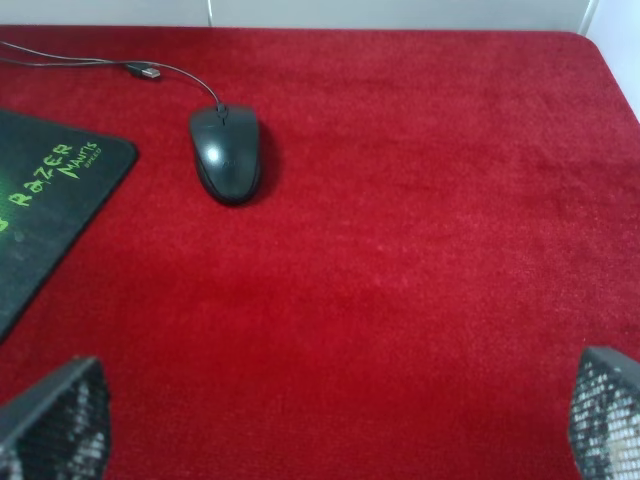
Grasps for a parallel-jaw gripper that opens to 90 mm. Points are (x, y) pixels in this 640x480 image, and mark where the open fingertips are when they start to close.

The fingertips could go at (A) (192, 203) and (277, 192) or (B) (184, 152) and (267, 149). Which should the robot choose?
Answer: B

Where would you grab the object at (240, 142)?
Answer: [[179, 160], [273, 150]]

